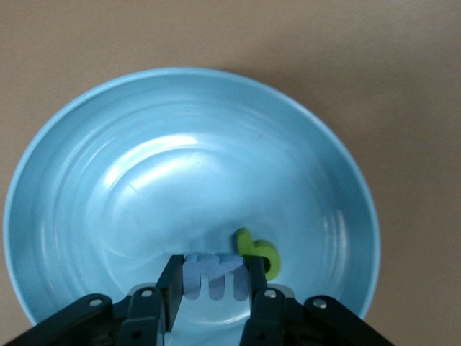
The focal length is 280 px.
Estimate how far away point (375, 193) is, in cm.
16.4
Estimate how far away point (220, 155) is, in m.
0.158
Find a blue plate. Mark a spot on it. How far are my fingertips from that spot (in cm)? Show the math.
Where the fingertips would meet: pixel (215, 281), depth: about 16.4 cm
Blue plate: pixel (166, 160), depth: about 16.0 cm
Ahead = object depth - fingertip depth = 16.0 - 16.4 = -0.4 cm
Right of the fingertips: about -2.8 cm
Down from the fingertips: about -7.1 cm
Total distance = sqrt(ahead^2 + right^2 + down^2) = sqrt((-0.4)^2 + (-2.8)^2 + (-7.1)^2) = 7.6 cm
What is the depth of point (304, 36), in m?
0.146
